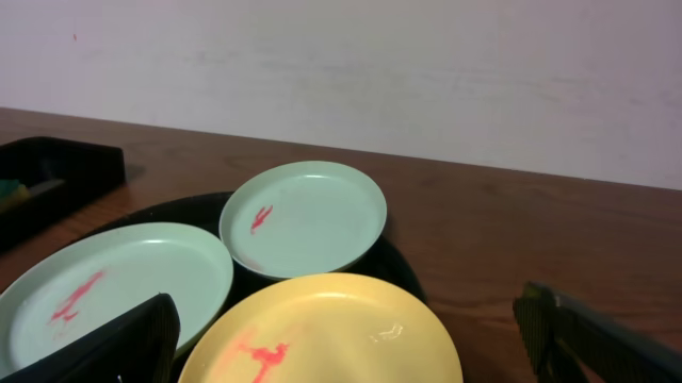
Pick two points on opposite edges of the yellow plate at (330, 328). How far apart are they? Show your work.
Real size ≈ 17.3 cm
Edges: (211, 328), (443, 328)
Size in pixels = 443 - 211 = 232 px
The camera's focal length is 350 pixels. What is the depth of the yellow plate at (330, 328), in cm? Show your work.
Depth = focal length · real size / size in pixels = 350 · 17.3 / 232 = 26.1 cm
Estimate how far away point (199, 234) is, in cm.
36.0
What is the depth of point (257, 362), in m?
0.247
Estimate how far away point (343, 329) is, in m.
0.273
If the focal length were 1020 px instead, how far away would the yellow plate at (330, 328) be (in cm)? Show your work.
Depth = focal length · real size / size in pixels = 1020 · 17.3 / 232 = 76.1 cm
